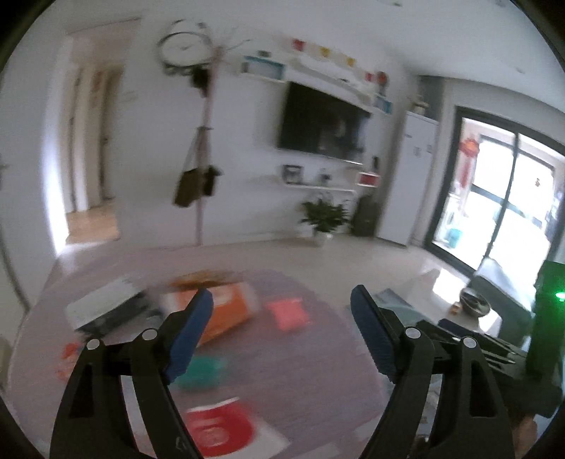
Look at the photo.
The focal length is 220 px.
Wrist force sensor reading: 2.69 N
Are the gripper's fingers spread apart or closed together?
Spread apart
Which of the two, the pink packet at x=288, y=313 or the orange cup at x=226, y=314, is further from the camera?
Comparing the orange cup at x=226, y=314 and the pink packet at x=288, y=313, the more distant object is the pink packet.
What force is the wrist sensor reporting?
The wrist sensor is reporting a force of 2.69 N.
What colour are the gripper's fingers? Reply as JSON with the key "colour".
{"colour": "black"}
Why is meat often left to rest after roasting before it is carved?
Resting helps the meat keep more of its juices when it is cut.
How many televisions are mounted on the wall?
Just one
